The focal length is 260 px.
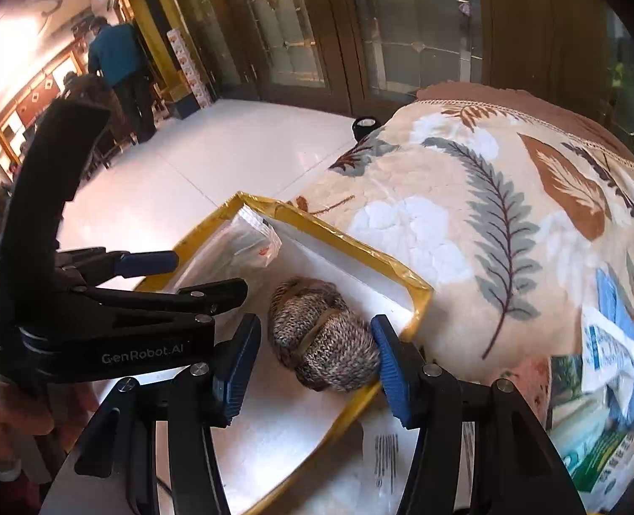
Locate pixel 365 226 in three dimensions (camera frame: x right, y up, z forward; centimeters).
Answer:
(4.3, 2.8, 22.9)

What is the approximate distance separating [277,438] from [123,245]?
4.261ft

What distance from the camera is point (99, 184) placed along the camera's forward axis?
174.9cm

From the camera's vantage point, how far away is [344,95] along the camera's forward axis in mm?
1124

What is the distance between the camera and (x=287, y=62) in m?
1.186

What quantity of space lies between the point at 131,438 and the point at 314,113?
4.896ft

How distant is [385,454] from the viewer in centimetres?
13.0

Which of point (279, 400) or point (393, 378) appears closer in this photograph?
point (393, 378)

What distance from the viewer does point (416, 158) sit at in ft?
0.866

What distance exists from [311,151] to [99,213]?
5.173 feet

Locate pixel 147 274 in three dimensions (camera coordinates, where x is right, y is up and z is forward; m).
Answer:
(-0.138, -0.014, 0.179)

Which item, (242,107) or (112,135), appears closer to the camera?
(242,107)

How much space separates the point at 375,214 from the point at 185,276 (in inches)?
7.07

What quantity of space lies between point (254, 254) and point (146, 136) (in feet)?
8.800

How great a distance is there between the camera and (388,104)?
990 mm

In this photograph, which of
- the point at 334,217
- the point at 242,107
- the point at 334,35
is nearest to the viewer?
the point at 334,217

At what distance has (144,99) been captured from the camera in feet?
5.688

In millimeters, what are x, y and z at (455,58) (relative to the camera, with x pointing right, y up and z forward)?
(486, 696, 607)

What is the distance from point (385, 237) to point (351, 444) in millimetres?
165

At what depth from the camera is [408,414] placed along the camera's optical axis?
2.58 inches

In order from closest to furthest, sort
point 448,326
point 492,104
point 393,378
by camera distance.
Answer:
1. point 393,378
2. point 448,326
3. point 492,104

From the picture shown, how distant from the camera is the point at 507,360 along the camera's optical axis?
128mm

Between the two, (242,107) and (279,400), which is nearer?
(279,400)
